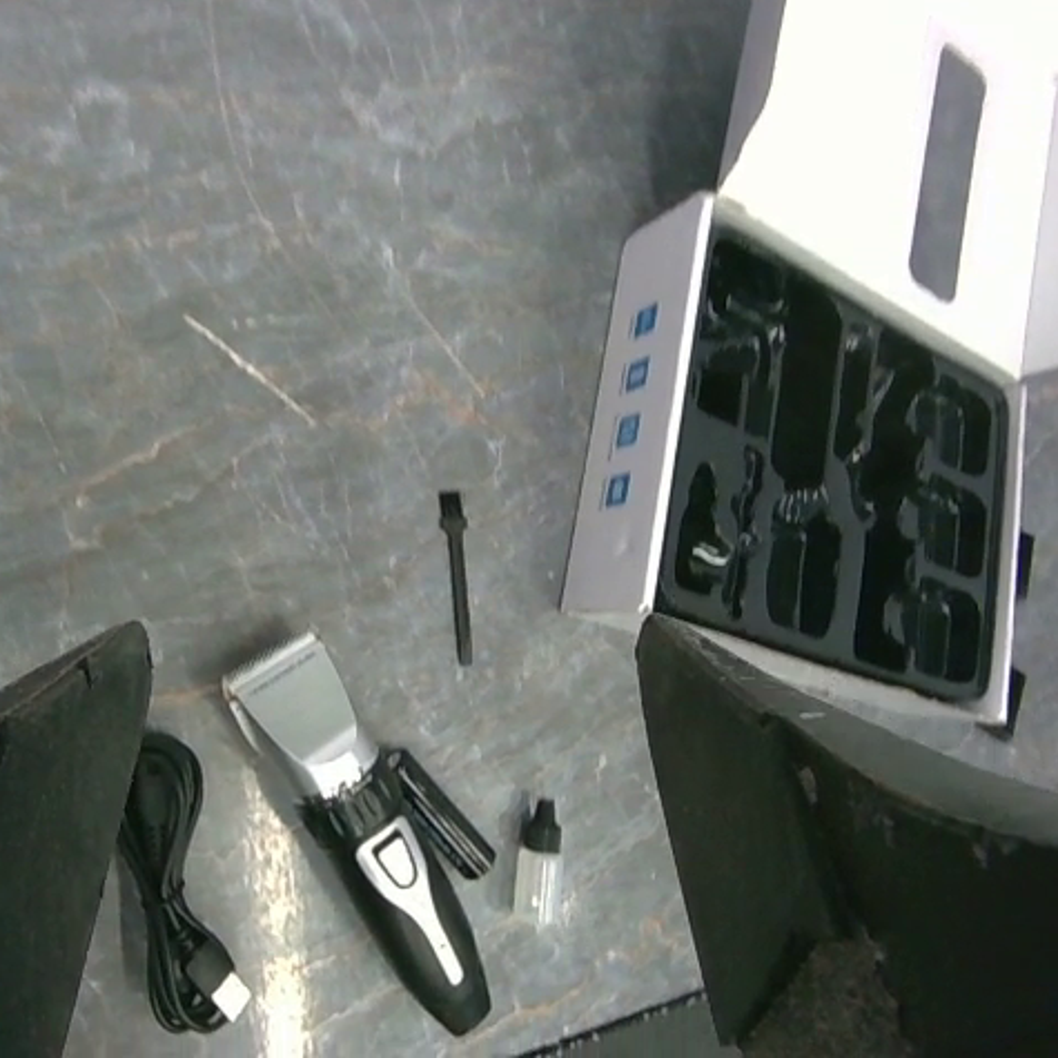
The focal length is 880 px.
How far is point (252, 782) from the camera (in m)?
0.352
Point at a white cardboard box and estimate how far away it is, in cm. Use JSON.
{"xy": [827, 188], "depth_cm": 44.8}
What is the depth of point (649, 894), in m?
0.437
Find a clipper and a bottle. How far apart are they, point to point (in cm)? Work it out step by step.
Clipper: at (368, 814), depth ≈ 32.9 cm
Bottle: at (540, 856), depth ≈ 39.1 cm
Offset across the image ≈ 8.4 cm
Depth offset = 39.1 - 32.9 = 6.2 cm
Total distance = √(offset across the image² + depth offset²) = √(8.4² + 6.2²) = 10.4 cm
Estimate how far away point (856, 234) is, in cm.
45.9
